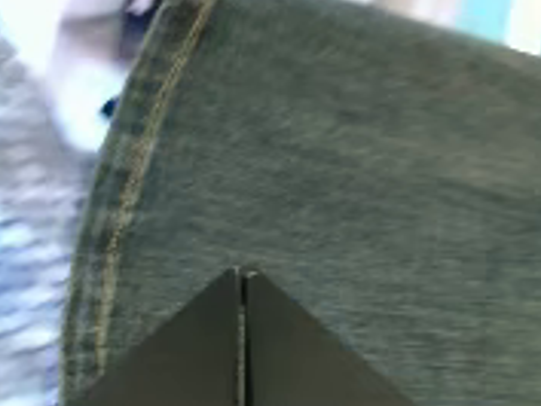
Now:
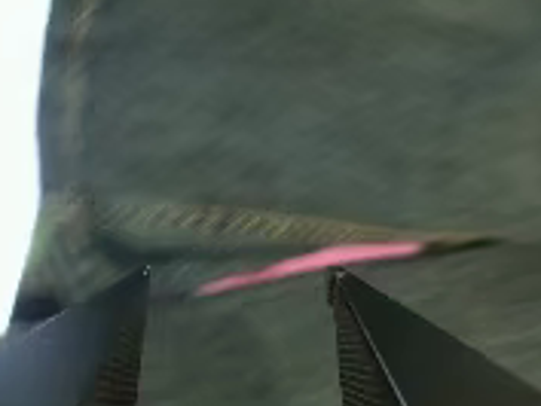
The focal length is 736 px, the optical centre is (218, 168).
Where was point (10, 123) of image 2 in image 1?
[37, 332]
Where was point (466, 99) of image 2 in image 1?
[496, 273]
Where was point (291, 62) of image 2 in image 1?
[323, 247]
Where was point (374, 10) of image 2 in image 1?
[401, 189]
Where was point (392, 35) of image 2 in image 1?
[420, 212]
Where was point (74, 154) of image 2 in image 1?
[105, 362]
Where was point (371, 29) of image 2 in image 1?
[399, 207]
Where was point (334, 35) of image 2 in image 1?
[364, 216]
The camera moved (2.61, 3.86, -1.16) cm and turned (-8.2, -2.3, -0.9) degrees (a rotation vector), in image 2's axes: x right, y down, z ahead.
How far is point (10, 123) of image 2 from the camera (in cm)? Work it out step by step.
Same point in image 1: (37, 332)
Lens distortion: small
Without the rotation = (37, 332) rotated by (8.2, 2.3, 0.9) degrees = (70, 221)
Parallax in y = 221 - 123 = 98 px
Pixels from centre = 221 - 168 = 53 px
Depth = (focal length · move down - pixels from centre · move ahead) / parallax = (736 · 3.86 - 53 · (-1.16)) / 98 = (2840.96 - (-61.48)) / 98 = 2902.44 / 98 = 29.6 cm
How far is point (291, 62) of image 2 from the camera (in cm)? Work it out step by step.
Same point in image 1: (323, 247)
Lens distortion: small
Without the rotation = (323, 247) rotated by (8.2, 2.3, 0.9) degrees = (352, 143)
Parallax in y = 143 - 62 = 81 px
Pixels from centre = 143 - 168 = -25 px
Depth = (focal length · move down - pixels from centre · move ahead) / parallax = (736 · 3.86 - (-25) · (-1.16)) / 81 = (2840.96 - 29) / 81 = 2811.96 / 81 = 34.7 cm
